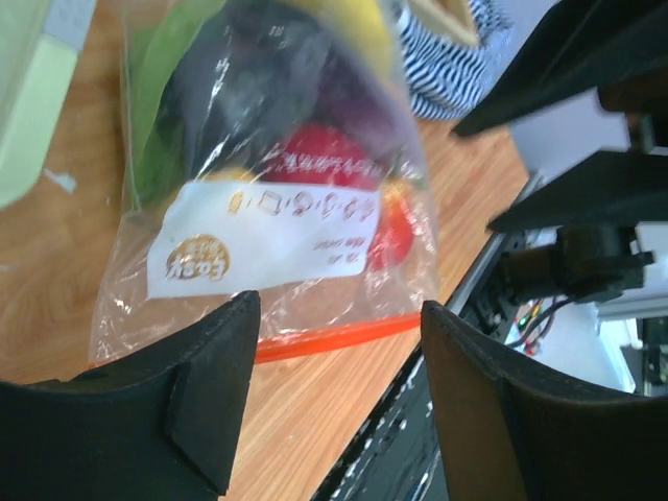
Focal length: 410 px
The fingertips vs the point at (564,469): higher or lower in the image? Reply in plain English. The fingertips are higher in the image.
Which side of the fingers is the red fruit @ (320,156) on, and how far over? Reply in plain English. Close to 11 mm left.
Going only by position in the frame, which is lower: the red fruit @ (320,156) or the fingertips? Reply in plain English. The fingertips are lower in the frame.
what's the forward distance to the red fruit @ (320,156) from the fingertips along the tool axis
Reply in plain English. Roughly 93 mm ahead of the tips.
